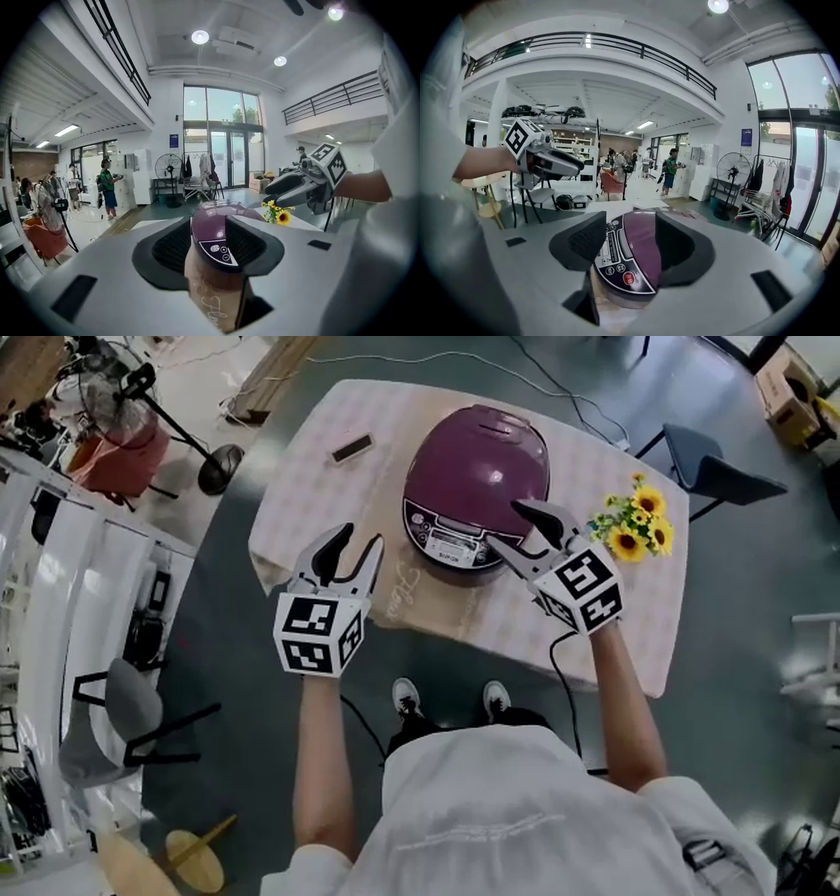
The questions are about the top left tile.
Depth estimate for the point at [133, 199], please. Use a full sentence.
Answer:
Looking through the camera, the point at [133, 199] is about 2596mm away.
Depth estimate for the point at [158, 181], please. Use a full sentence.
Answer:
Looking through the camera, the point at [158, 181] is about 3026mm away.
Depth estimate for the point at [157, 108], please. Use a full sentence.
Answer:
Looking through the camera, the point at [157, 108] is about 2986mm away.
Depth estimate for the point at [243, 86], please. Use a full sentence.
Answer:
Looking through the camera, the point at [243, 86] is about 3556mm away.
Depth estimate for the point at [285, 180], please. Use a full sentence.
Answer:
Looking through the camera, the point at [285, 180] is about 220mm away.
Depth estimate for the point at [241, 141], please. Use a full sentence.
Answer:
Looking through the camera, the point at [241, 141] is about 3944mm away.
